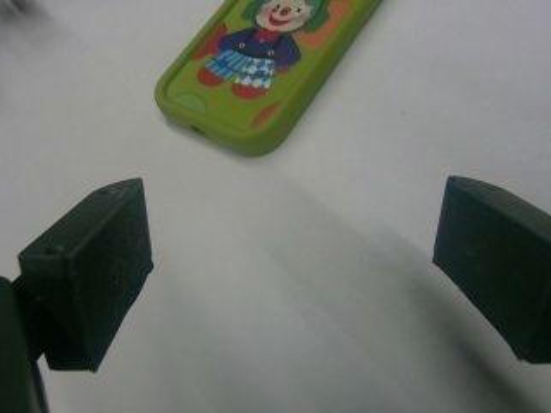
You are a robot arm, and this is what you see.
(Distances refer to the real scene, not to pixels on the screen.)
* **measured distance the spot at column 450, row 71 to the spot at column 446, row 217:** 86mm
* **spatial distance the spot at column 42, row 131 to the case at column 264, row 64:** 146mm
